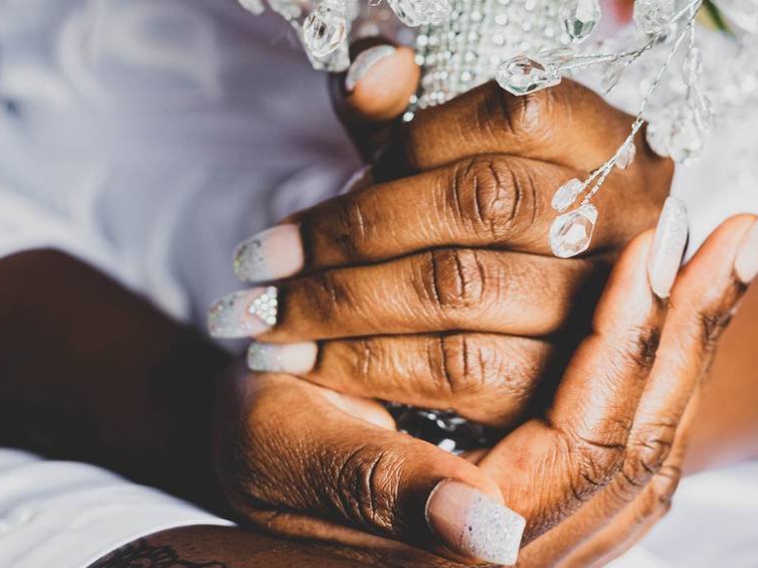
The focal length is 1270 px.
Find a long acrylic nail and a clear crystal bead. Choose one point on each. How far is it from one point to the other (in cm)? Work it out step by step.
Long acrylic nail: at (667, 247), depth ≈ 28.7 cm
Clear crystal bead: at (526, 76), depth ≈ 27.1 cm
Difference in the image plane ≈ 4.8 cm
Depth difference = 28.7 - 27.1 = 1.6 cm
Straight-line distance = √(difference in the image plane² + depth difference²) = √(4.8² + 1.6²) = 5.1 cm
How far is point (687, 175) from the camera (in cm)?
41.9
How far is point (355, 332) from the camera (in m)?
0.313
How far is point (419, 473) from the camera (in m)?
0.268
